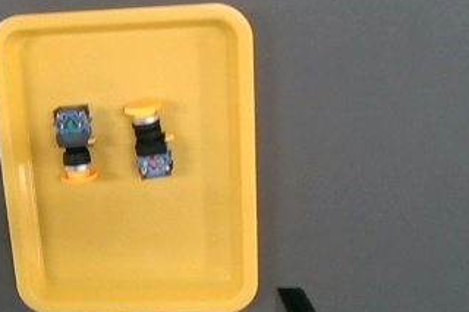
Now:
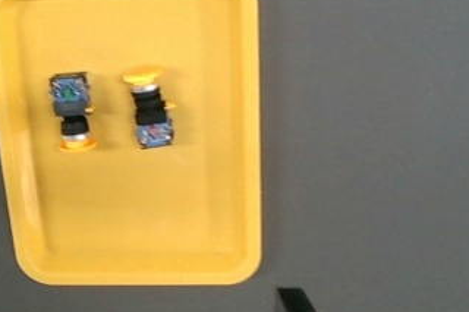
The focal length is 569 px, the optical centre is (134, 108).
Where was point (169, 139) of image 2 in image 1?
[168, 170]
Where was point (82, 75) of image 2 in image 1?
[85, 107]
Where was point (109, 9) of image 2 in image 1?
[111, 45]
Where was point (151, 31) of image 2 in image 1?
[152, 66]
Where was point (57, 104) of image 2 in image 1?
[60, 136]
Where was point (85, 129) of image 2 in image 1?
[87, 160]
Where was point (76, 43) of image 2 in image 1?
[80, 77]
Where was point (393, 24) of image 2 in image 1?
[381, 59]
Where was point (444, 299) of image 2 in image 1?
out of view
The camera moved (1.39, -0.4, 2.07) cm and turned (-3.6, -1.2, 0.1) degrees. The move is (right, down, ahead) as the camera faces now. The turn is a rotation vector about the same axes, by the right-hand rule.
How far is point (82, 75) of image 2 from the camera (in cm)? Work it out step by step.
Same point in image 1: (85, 107)
Lens distortion: small
With the camera's turn undone = (85, 107) rotated by (3.6, 1.2, -0.1) degrees = (97, 71)
Disparity in x = 97 − 82 = 15 px
Pixels from centre = 97 − 134 = -37 px
Depth = (focal length × move right − pixels from centre × move ahead) ÷ disparity = (569 × 1.39 − (-37) × 2.07) ÷ 15 = (790.91 − (-76.59)) ÷ 15 = 867.5 ÷ 15 = 57.8 cm
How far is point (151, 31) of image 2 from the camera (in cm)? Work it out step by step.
Same point in image 1: (152, 66)
Lens distortion: small
With the camera's turn undone = (152, 66) rotated by (3.6, 1.2, -0.1) degrees = (164, 30)
Disparity in x = 164 − 151 = 13 px
Pixels from centre = 164 − 134 = 30 px
Depth = (focal length × move right − pixels from centre × move ahead) ÷ disparity = (569 × 1.39 − 30 × 2.07) ÷ 13 = (790.91 − 62.1) ÷ 13 = 728.81 ÷ 13 = 56.1 cm
